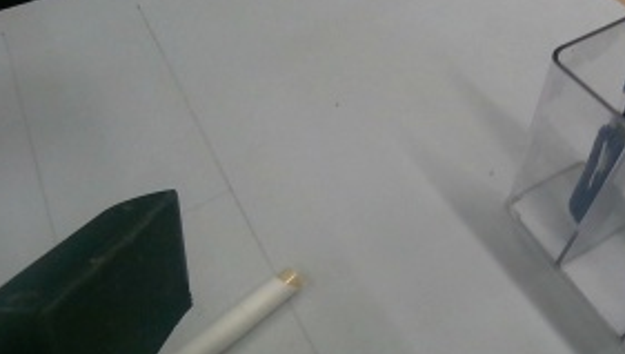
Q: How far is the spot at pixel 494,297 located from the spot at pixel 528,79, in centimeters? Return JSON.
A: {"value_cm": 15}
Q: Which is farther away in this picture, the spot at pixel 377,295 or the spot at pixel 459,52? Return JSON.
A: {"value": "spot at pixel 459,52"}
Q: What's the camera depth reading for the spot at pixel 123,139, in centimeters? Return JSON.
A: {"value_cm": 31}
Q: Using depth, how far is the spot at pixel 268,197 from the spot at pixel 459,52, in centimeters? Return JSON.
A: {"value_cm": 16}
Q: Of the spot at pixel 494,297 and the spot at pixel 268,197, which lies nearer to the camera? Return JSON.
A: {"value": "spot at pixel 494,297"}
